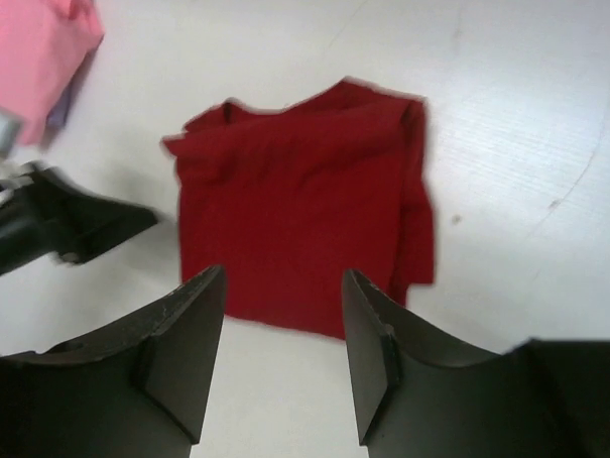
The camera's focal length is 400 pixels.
Seen from the camera, point (x=181, y=429) lies at a depth of 9 centimeters.
The camera is separated from point (x=515, y=168) by 32 centimeters.
The distance from the camera to point (x=37, y=122) is 56 centimeters.
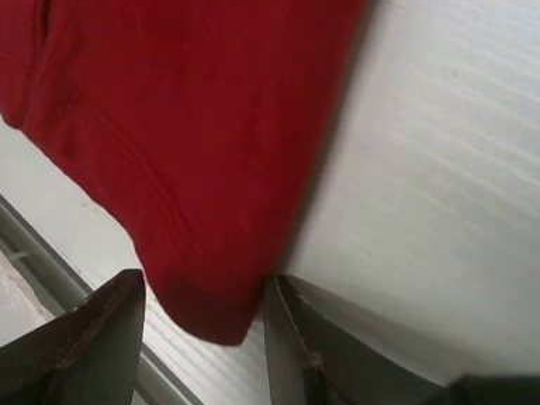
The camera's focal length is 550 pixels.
Seen from the camera, point (x=249, y=48) lies at a depth of 13 centimeters.
The camera is separated from point (x=66, y=287) by 24 centimeters.
The distance from the camera to point (x=404, y=51) is 11 centimeters.
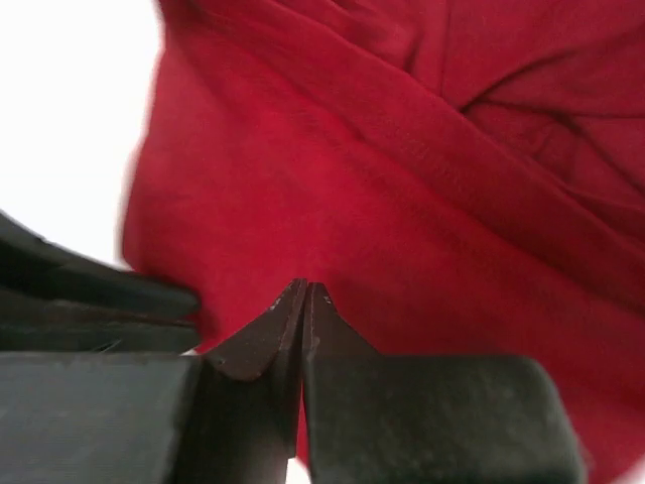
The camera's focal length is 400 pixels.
Seen from the camera, point (x=540, y=46) lies at a depth of 12 centimeters.
The camera is separated from point (x=109, y=124) by 26 centimeters.
The distance from the camera to point (x=609, y=459) is 14 centimeters.
